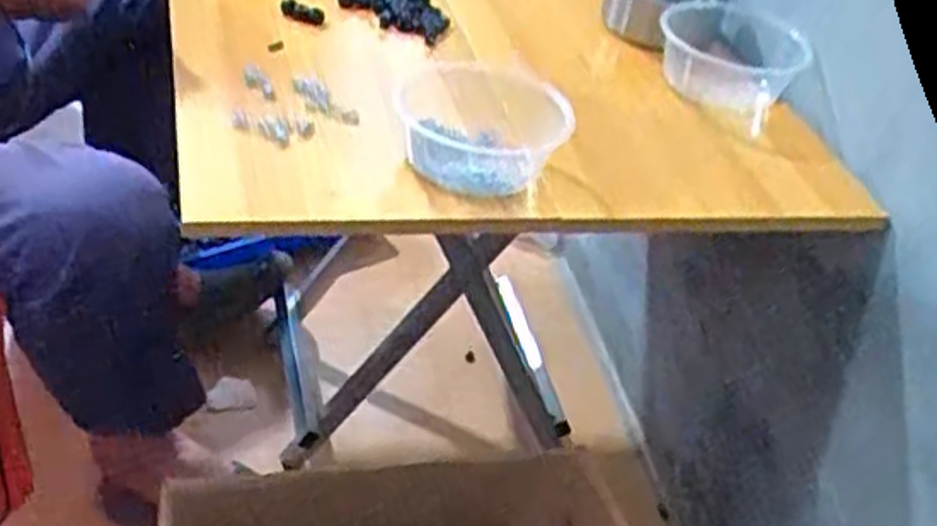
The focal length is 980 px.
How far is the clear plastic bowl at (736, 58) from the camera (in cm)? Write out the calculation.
Opposite edges: (662, 58), (812, 58)
Real span ≈ 15.0 cm
Span in pixels = 812 - 662 = 150 px
Distance from the camera = focal length × real span / span in pixels = 980 × 15.0 / 150 = 98.0 cm
